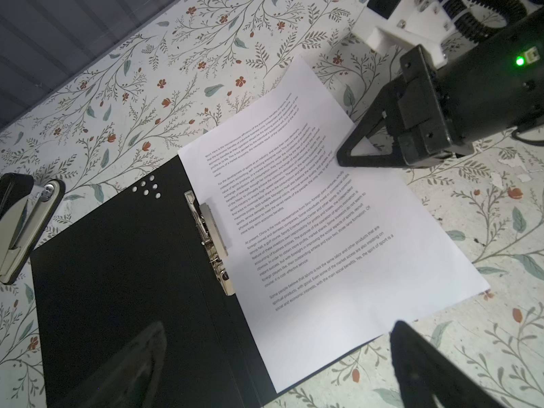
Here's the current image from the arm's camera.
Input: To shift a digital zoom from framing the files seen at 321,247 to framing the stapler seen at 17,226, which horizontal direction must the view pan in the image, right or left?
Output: left
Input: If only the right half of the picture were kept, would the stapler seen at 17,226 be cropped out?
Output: yes
